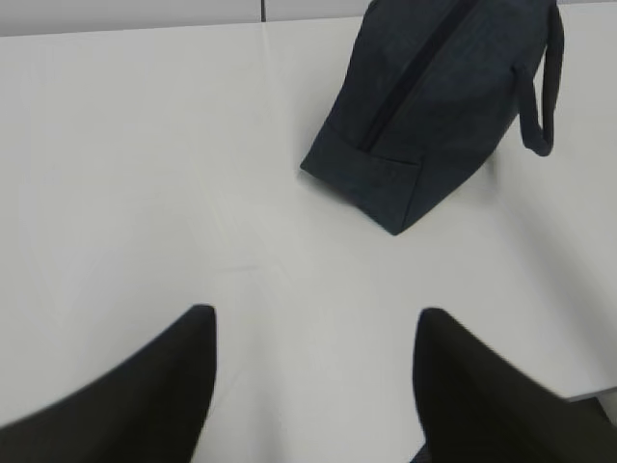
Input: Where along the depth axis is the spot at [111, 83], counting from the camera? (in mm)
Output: About 469 millimetres.
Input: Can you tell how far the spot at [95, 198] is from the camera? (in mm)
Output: About 376 millimetres.
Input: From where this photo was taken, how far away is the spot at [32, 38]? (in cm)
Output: About 51.6 centimetres.
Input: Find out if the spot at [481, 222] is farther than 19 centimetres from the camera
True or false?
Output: True.
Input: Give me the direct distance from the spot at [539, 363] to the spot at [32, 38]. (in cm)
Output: About 56.8 centimetres.
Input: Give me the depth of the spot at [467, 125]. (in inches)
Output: About 11.7 inches.
